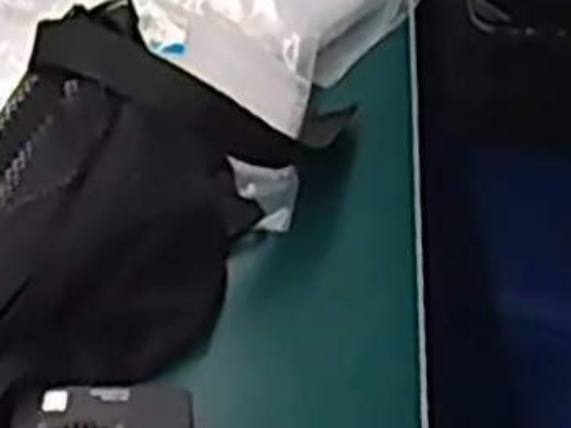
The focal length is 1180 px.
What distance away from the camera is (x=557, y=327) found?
1.168 metres

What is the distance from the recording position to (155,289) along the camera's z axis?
0.546 metres

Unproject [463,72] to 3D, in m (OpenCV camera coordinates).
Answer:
(0.125, -0.099, 0.855)

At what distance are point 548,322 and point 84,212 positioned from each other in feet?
2.435

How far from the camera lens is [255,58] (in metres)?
0.652

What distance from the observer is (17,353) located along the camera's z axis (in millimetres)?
492

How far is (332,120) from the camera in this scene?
0.649 m

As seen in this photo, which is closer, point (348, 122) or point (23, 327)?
point (23, 327)

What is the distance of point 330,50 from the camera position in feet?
2.225

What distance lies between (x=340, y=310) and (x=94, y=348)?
0.405ft

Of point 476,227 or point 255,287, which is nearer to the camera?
point 255,287

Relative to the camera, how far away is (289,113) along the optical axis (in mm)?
634

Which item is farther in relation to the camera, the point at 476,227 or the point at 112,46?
the point at 476,227

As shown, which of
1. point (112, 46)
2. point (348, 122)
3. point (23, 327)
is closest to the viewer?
point (23, 327)

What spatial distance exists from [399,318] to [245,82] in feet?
0.540

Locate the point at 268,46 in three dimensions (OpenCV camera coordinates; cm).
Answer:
(-1.0, -9.2, 65.9)

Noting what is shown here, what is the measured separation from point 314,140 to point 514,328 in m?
0.613

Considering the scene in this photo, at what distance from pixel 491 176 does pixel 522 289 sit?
0.195 metres

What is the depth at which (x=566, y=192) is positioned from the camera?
0.965 m

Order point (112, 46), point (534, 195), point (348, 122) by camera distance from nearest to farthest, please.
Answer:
point (112, 46)
point (348, 122)
point (534, 195)

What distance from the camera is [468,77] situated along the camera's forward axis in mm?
856

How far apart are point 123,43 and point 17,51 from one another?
3.70 inches

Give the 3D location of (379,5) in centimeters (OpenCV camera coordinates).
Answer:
(5.4, -12.1, 70.1)
